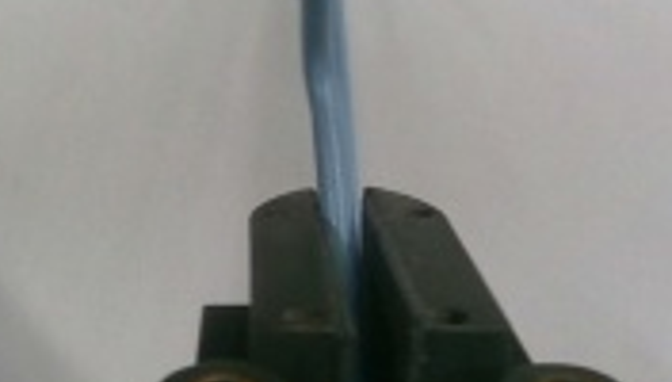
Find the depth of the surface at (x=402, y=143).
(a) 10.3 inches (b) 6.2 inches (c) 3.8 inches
(a) 10.3 inches
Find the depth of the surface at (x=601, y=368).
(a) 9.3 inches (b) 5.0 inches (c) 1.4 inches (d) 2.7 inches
(a) 9.3 inches
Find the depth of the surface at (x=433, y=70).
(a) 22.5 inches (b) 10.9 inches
(b) 10.9 inches
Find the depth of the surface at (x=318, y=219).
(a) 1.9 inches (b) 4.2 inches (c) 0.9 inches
(b) 4.2 inches
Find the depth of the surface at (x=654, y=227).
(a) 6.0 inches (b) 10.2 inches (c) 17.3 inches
(b) 10.2 inches
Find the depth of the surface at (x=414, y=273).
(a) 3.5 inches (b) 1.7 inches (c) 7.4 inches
(a) 3.5 inches
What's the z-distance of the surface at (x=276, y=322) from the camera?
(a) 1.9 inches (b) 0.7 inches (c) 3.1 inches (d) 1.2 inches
(c) 3.1 inches
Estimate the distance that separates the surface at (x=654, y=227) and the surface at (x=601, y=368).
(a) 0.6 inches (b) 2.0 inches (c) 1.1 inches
(b) 2.0 inches
